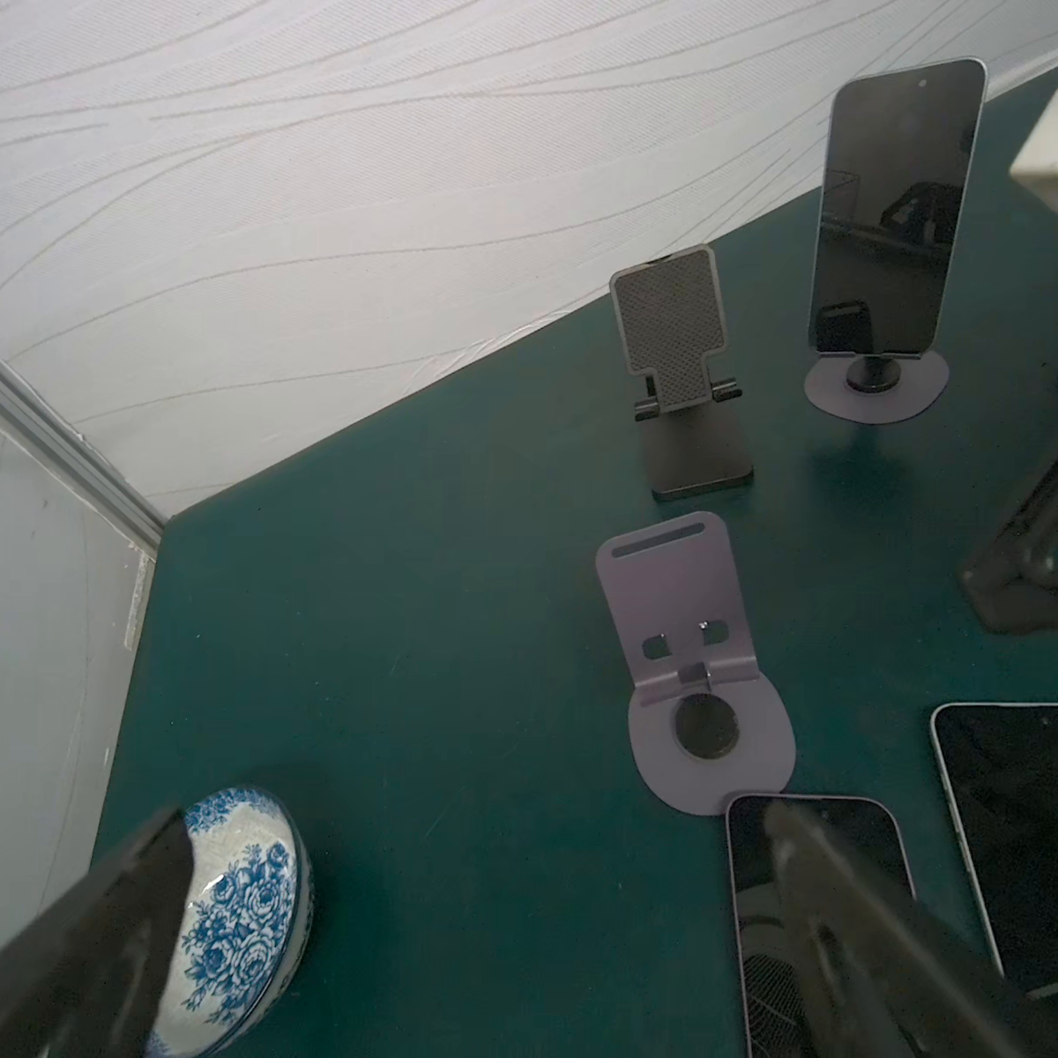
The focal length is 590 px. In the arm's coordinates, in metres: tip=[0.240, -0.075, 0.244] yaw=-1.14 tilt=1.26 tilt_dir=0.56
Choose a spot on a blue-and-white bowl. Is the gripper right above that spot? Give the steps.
Blue-and-white bowl: pixel (239, 915)
Where the gripper would land: (681, 1021)
Offset right in the image ≈ -0.241 m
Offset up in the image ≈ 0.055 m
Image right, in the arm's axes = (cos(yaw), sin(yaw)) = (cos(-1.14), sin(-1.14)) = (0.418, -0.909)
Image up, in the arm's axes = (-sin(yaw), cos(yaw)) = (0.909, 0.418)
Move = offset right × image right + offset up × image up = -0.241 × (0.418, -0.909) + 0.055 × (0.909, 0.418) = (-0.051, 0.242) m
Target = tip + move = (0.240, -0.075) + (-0.051, 0.242) = (0.189, 0.167) m
Length of the move = √((-0.051)² + 0.242²) = 0.247 m
Lined up (within 0.02 m)? 0.247 ≥ 0.02, so no
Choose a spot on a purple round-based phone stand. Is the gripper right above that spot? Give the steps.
Purple round-based phone stand: pixel (875, 389)
Where the gripper would land: (681, 1021)
Offset right in the image ≈ 0.213 m
Offset up in the image ≈ 0.314 m
Image right, in the arm's axes = (cos(yaw), sin(yaw)) = (cos(-1.14), sin(-1.14)) = (0.418, -0.909)
Image up, in the arm's axes = (-sin(yaw), cos(yaw)) = (0.909, 0.418)
Move = offset right × image right + offset up × image up = 0.213 × (0.418, -0.909) + 0.314 × (0.909, 0.418) = (0.374, -0.062) m
Target = tip + move = (0.240, -0.075) + (0.374, -0.062) = (0.614, -0.137) m
Length of the move = √(0.374² + (-0.062)²) = 0.379 m
Lined up (within 0.02 m)? 0.379 ≥ 0.02, so no
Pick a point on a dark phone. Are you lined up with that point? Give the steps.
Dark phone: pixel (897, 201)
Where the gripper would land: (681, 1021)
Offset right in the image ≈ 0.220 m
Offset up in the image ≈ 0.324 m
Image right, in the arm's axes = (cos(yaw), sin(yaw)) = (cos(-1.14), sin(-1.14)) = (0.418, -0.909)
Image up, in the arm's axes = (-sin(yaw), cos(yaw)) = (0.909, 0.418)
Move = offset right × image right + offset up × image up = 0.220 × (0.418, -0.909) + 0.324 × (0.909, 0.418) = (0.386, -0.065) m
Target = tip + move = (0.240, -0.075) + (0.386, -0.065) = (0.626, -0.140) m
Length of the move = √(0.386² + (-0.065)²) = 0.391 m
Lined up (within 0.02 m)? 0.391 ≥ 0.02, so no
